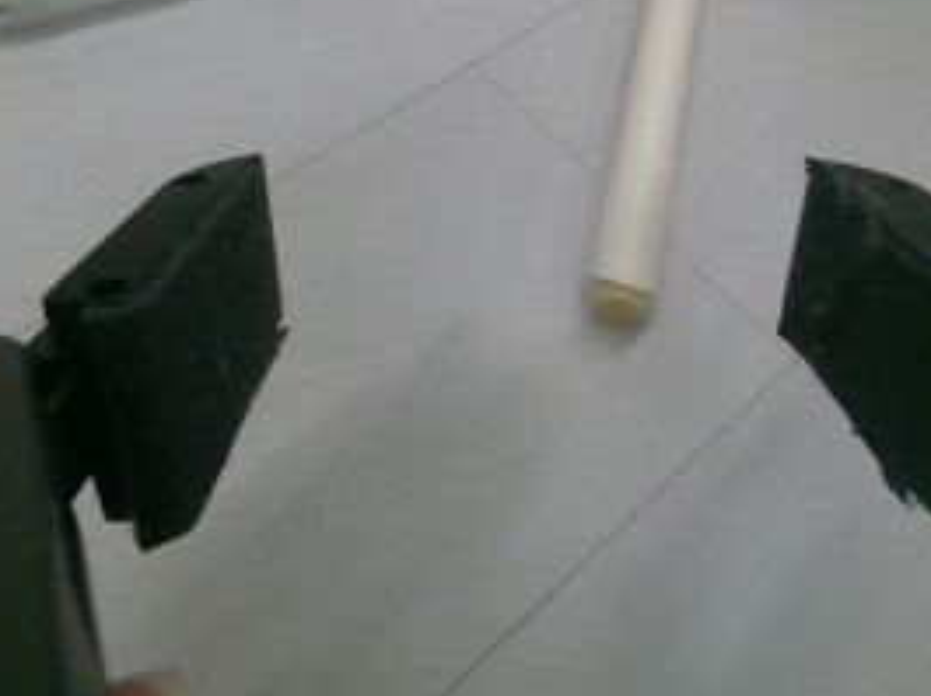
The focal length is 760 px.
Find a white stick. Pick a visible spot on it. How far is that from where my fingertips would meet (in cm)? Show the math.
Where the fingertips would meet: at (516, 247), depth: about 10.8 cm
White stick: at (638, 183), depth: about 15.1 cm
Forward = object depth - fingertip depth = 15.1 - 10.8 = 4.3 cm
Right of the fingertips: about 2.6 cm
Down from the fingertips: about -1.5 cm
Straight-line distance = sqrt(forward^2 + right^2 + down^2) = sqrt(4.3^2 + 2.6^2 + (-1.5)^2) = 5.2 cm
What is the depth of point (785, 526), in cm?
12.4
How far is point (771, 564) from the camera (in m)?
0.120
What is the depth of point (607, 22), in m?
0.179
